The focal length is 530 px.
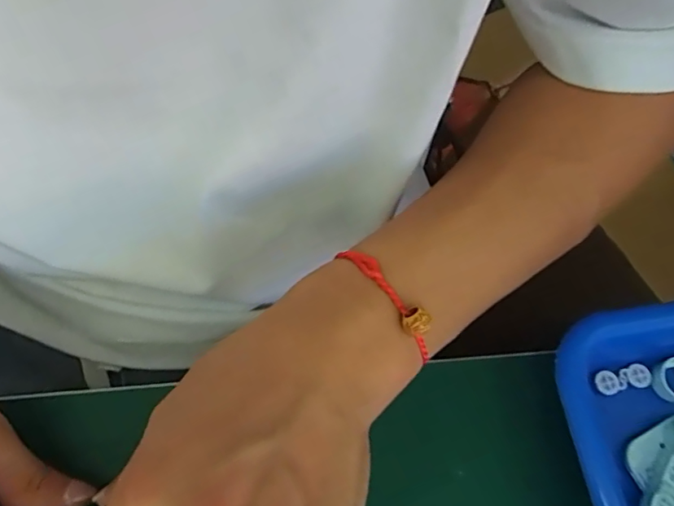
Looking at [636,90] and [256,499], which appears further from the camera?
[636,90]

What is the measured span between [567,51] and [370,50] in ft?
0.264

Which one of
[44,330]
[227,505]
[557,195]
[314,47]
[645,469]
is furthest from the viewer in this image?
[44,330]

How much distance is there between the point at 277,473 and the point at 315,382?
0.095ft

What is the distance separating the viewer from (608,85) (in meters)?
0.198

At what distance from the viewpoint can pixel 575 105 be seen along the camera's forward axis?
20.3 centimetres

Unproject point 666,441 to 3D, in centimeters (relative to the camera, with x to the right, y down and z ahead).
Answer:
(13.8, 7.9, 22.4)

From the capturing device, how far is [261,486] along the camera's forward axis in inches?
5.63

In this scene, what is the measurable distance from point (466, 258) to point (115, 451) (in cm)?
17.8

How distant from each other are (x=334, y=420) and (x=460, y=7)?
0.127m

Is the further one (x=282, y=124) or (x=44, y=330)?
(x=44, y=330)

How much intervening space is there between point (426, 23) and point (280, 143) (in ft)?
0.202

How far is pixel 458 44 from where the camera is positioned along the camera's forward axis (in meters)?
0.169

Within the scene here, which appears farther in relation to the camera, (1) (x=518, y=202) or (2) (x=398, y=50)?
(1) (x=518, y=202)

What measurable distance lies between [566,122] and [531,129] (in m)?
0.012

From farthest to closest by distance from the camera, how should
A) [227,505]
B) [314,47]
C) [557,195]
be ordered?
[557,195], [314,47], [227,505]

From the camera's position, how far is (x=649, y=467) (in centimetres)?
22.0

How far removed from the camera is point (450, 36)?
0.546ft

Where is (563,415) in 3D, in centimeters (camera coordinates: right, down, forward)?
(8.9, 6.4, 21.0)

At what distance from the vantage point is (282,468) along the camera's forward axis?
0.482ft

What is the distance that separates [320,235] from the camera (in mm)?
230

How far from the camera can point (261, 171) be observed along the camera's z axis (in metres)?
0.200

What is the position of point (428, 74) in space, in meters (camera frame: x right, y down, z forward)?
(0.029, -0.057, 0.177)
